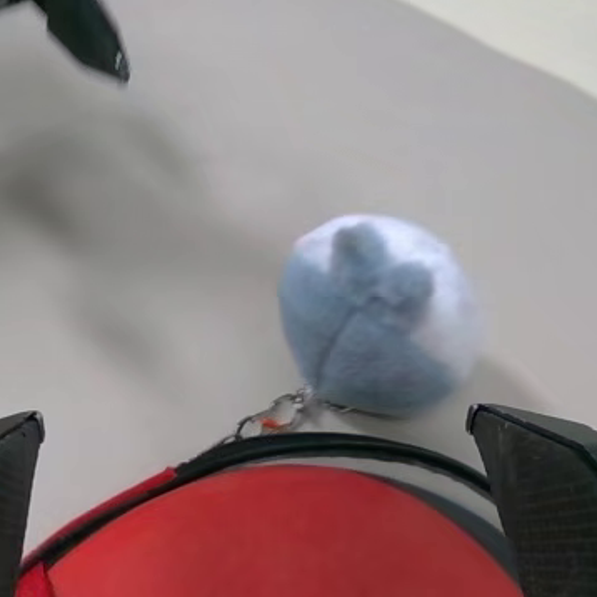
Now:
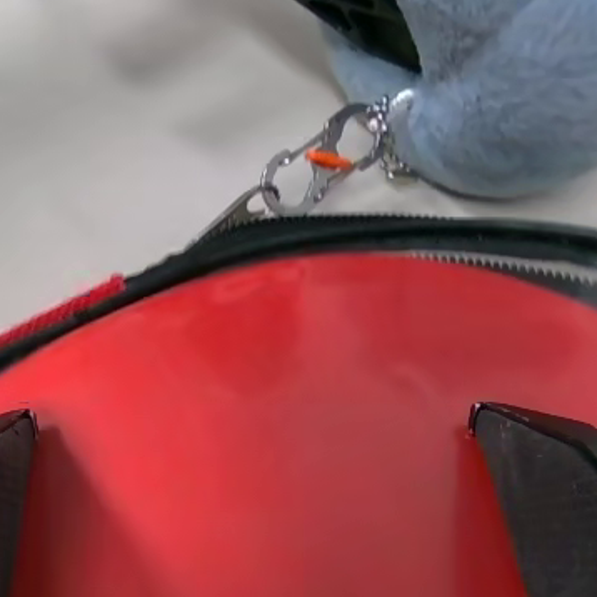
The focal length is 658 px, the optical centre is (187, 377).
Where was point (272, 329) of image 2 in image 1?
[246, 511]
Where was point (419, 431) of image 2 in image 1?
[320, 575]
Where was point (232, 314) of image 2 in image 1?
[224, 500]
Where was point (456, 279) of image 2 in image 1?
[348, 488]
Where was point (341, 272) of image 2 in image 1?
[285, 480]
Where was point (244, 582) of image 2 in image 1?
out of view
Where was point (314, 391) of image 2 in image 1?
[266, 548]
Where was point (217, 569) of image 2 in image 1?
out of view
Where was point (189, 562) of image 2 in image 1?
out of view
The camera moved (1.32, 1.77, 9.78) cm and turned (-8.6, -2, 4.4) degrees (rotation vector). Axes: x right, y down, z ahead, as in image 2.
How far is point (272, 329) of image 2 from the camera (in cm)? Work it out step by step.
Match in image 1: (246, 511)
Lens distortion: small
Without the rotation = (246, 511) rotated by (8.6, 2, -4.4) degrees = (274, 405)
Shift in y = 405 - 329 = 76 px
Pixels from centre = 405 - 377 = 28 px
Depth = (focal length · move down - pixels from centre · move ahead) / shift = (658 · 1.77 - 28 · 9.78) / 76 = (1164.66 - 273.84) / 76 = 890.82 / 76 = 11.7 cm
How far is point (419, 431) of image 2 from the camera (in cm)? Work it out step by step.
Match in image 1: (320, 575)
Lens distortion: small
Without the rotation = (320, 575) rotated by (8.6, 2, -4.4) degrees = (350, 461)
Shift in x = 350 - 419 = -69 px
Pixels from centre = 350 - 187 = 163 px
Depth = (focal length · move right - pixels from centre · move ahead) / shift = (658 · 1.32 - 163 · 9.78) / (-69) = (868.56 - 1594.14) / (-69) = -725.58 / (-69) = 10.5 cm
